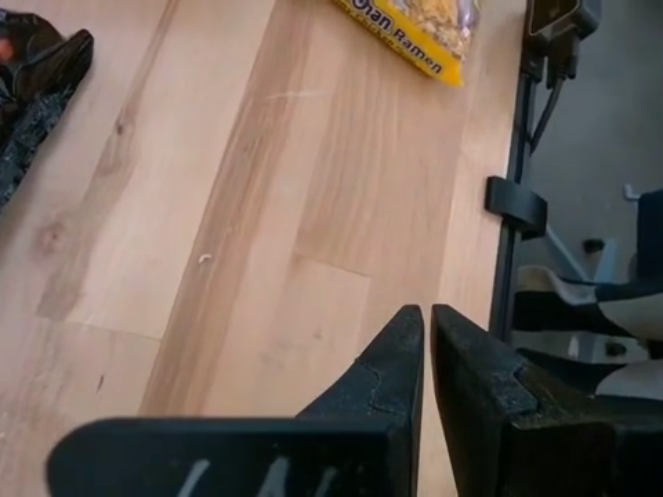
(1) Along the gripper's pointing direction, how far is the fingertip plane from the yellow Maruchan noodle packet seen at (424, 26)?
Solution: Roughly 193 millimetres.
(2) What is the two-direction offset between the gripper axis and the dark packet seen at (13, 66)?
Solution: Left: 146 millimetres, up: 64 millimetres.
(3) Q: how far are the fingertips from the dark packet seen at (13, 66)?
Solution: Roughly 177 millimetres.
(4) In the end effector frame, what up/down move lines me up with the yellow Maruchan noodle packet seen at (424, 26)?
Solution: Up: 91 millimetres.
